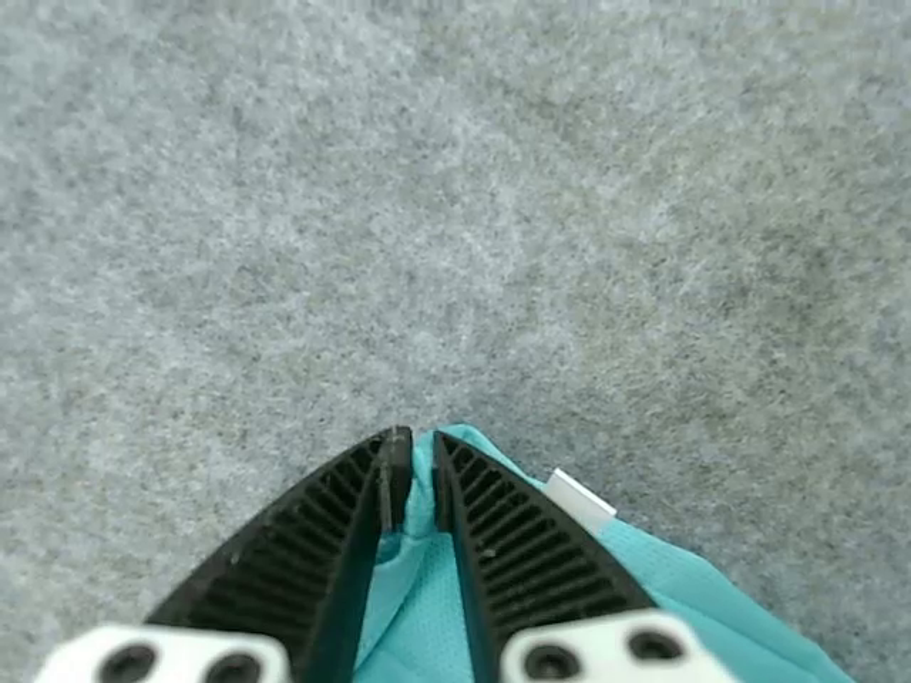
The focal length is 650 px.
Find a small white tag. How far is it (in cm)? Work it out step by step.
Location: (577, 500)
Opposite edges: (549, 478), (607, 524)
Span in the image = √((607 − 549)² + (524 − 478)²) = 74 px
Physical span ≈ 1.6 cm
Depth = focal length × physical span / span in the image = 650 × 1.6 / 74 = 14.1 cm
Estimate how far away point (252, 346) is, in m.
0.140
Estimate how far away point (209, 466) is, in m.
0.144
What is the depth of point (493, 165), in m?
0.135
